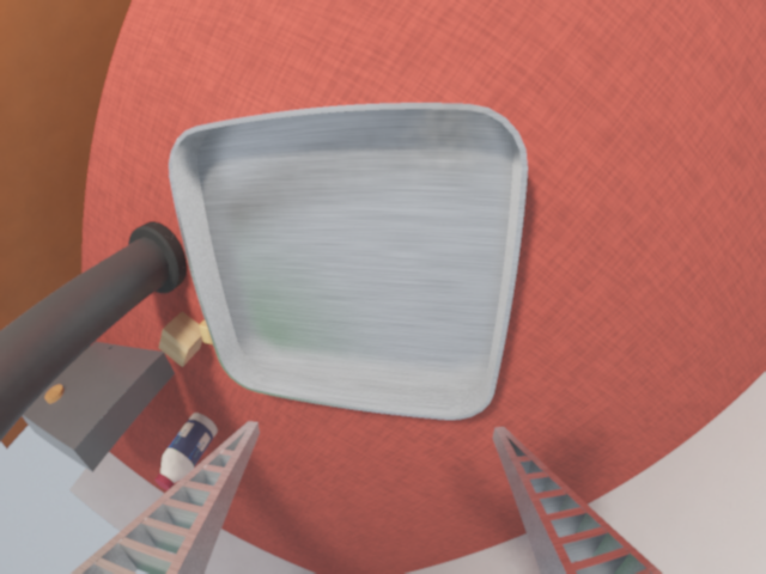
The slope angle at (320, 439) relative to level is 0°.
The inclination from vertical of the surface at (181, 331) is 0°.
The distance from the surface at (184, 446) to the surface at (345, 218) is 449 mm.
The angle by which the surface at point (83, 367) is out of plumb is 0°.
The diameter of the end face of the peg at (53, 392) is 39 mm.
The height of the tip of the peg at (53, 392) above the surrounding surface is 7 mm.
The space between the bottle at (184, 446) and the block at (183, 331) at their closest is 166 mm.
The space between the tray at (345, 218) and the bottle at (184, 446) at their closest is 206 mm.
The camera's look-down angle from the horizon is 60°.
